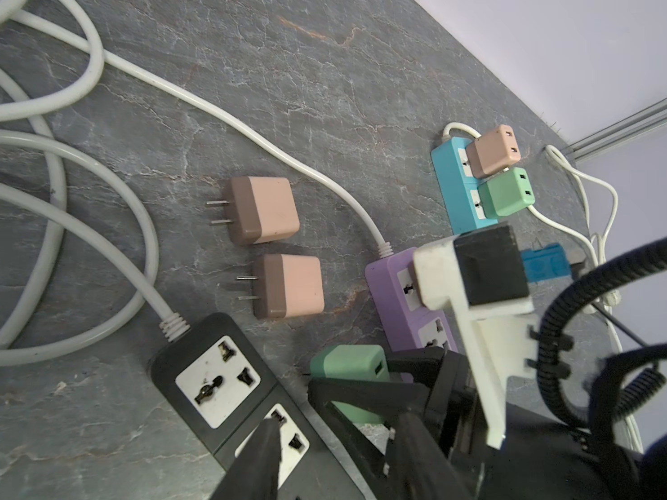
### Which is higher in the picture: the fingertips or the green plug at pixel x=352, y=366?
the green plug at pixel x=352, y=366

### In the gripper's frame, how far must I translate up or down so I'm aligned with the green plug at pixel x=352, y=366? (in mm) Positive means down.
53

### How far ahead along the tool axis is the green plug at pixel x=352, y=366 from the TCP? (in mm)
81

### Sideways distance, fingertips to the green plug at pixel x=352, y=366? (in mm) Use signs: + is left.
-14

